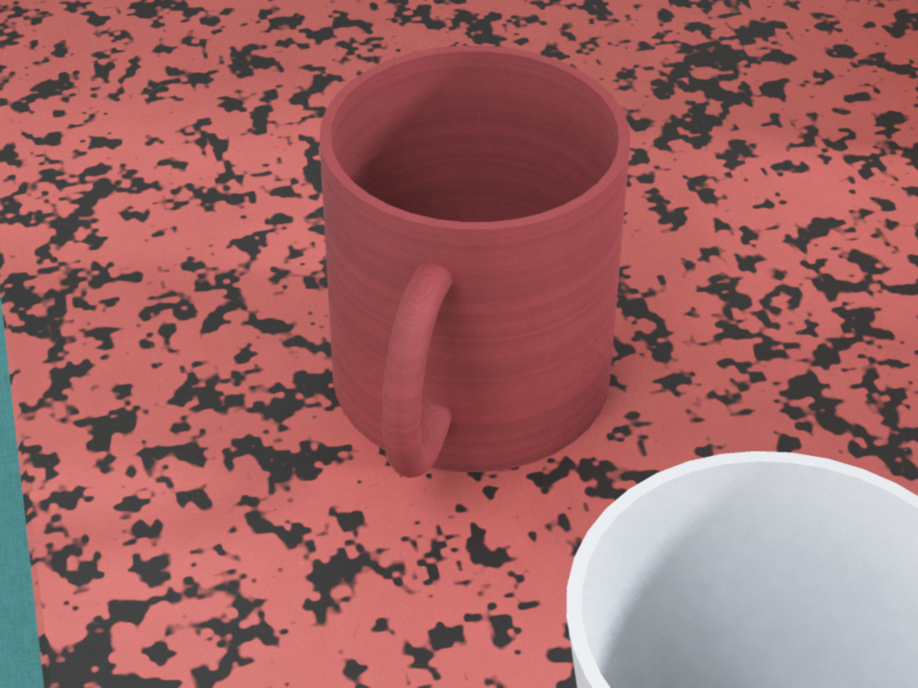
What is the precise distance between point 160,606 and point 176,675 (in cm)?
2.3

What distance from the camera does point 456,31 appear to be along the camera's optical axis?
0.70 m

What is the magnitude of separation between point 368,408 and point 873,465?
5.75 inches

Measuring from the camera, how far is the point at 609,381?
55.1 centimetres

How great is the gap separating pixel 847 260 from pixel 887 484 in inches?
8.47

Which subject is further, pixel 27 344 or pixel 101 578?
pixel 27 344

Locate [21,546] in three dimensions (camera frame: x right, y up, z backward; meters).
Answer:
(-0.350, -0.162, -1.483)

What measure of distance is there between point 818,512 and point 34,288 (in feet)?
0.94

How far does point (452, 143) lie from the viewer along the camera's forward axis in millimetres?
550

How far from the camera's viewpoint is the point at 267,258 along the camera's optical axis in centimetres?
59.9

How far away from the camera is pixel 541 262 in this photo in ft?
1.58

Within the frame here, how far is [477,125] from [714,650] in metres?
0.19

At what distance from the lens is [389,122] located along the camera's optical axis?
1.754 feet

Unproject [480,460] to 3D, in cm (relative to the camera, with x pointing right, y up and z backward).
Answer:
(0.6, -3.3, -52.6)

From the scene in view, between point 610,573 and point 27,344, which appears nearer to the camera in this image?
point 610,573

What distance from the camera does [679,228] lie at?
2.005 ft

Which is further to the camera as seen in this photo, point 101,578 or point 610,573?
point 101,578

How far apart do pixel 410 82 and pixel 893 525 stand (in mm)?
205

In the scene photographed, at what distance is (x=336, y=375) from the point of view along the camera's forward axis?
1.784 feet

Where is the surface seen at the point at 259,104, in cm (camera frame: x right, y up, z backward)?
(-7.1, 8.6, -66.2)

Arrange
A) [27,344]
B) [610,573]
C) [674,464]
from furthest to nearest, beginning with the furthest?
[27,344] → [674,464] → [610,573]

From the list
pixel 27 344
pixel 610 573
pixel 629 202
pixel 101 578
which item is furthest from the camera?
pixel 629 202

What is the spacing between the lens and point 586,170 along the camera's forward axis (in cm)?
53.5
